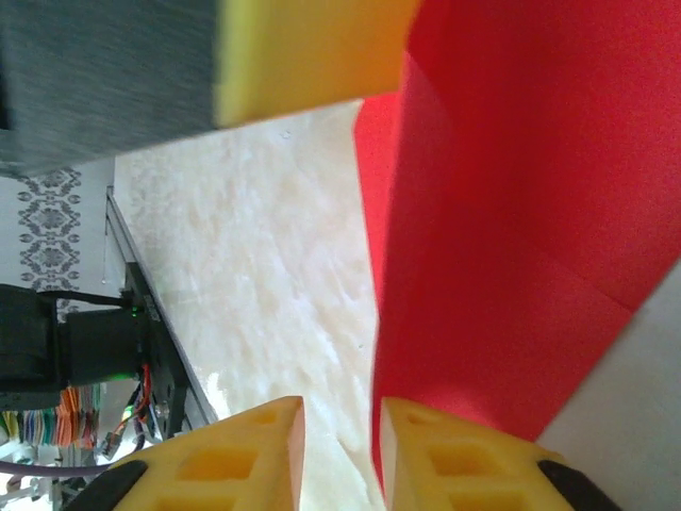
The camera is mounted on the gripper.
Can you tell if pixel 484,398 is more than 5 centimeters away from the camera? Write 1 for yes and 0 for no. 1
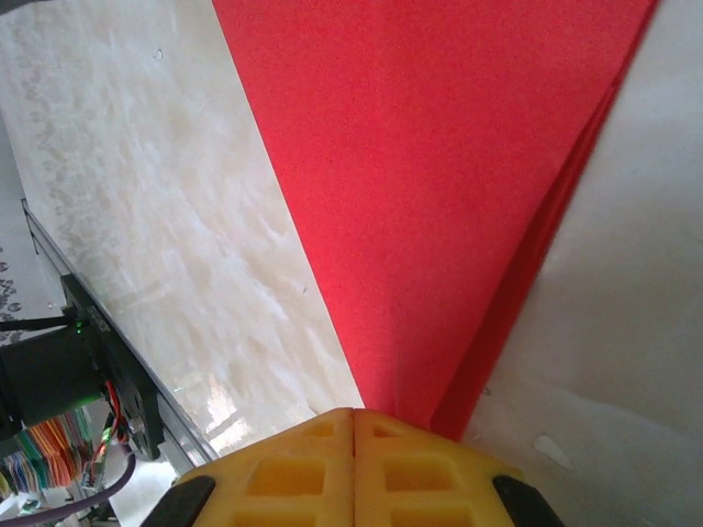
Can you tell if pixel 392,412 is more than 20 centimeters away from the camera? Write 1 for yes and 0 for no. 0
